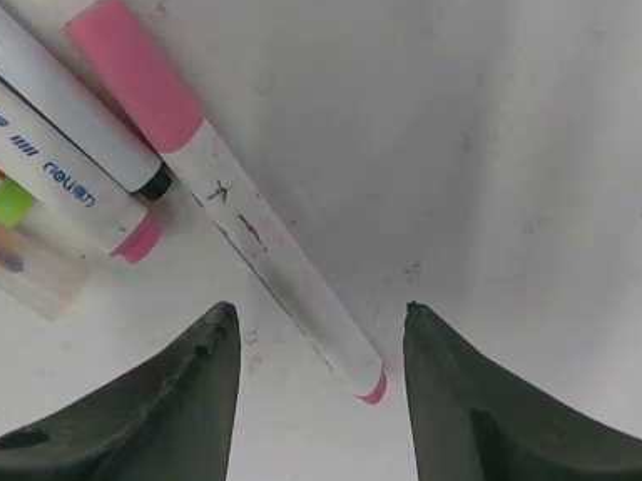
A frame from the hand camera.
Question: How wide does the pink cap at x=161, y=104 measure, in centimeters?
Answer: 1.3 cm

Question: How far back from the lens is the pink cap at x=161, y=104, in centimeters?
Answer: 13.0 cm

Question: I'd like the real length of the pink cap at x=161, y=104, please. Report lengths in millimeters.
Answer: 31 mm

